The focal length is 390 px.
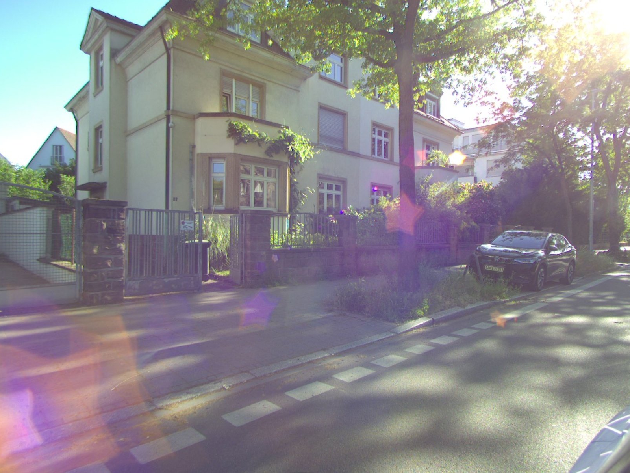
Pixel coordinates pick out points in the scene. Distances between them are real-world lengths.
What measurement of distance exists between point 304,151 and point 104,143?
8.34 metres

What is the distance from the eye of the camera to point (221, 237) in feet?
38.9

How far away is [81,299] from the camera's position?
7082 mm

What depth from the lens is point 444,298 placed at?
7815 millimetres

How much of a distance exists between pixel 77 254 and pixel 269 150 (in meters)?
8.41

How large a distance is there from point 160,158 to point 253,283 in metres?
6.93

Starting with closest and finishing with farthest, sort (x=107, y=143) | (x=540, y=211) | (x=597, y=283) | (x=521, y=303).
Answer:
(x=521, y=303) → (x=597, y=283) → (x=107, y=143) → (x=540, y=211)

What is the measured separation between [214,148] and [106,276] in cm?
723

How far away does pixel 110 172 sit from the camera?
15.5 meters

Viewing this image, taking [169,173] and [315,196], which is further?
[315,196]

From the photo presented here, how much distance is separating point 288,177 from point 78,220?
9.61 meters

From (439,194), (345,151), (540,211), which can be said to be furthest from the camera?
(540,211)

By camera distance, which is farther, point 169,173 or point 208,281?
point 169,173

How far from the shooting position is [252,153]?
13.8m

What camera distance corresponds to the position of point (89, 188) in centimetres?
1658

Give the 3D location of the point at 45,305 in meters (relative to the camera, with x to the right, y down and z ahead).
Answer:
(-4.68, 1.14, 6.64)

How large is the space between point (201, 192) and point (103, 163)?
5.98m

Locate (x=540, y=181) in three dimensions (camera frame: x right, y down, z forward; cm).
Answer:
(1560, -368, 2762)

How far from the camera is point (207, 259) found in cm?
1045

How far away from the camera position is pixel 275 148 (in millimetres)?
14254

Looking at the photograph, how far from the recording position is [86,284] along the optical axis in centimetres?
682

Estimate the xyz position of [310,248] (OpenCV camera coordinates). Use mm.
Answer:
(-121, 320, 10511)

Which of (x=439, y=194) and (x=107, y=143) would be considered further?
(x=439, y=194)
